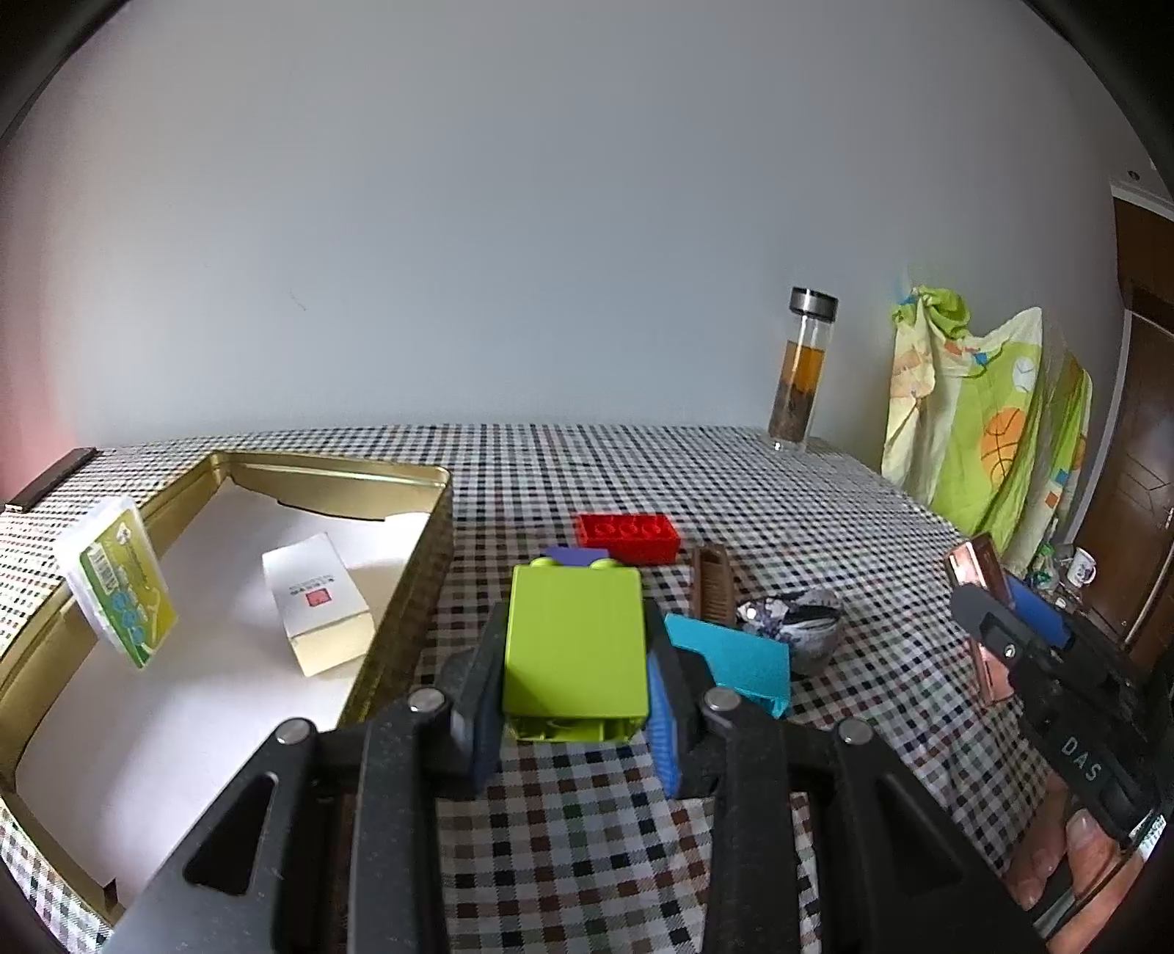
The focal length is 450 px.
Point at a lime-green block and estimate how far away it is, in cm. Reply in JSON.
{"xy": [577, 684], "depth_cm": 9.0}
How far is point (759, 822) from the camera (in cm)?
4.8
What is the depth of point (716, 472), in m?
0.447
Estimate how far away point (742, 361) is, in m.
0.545
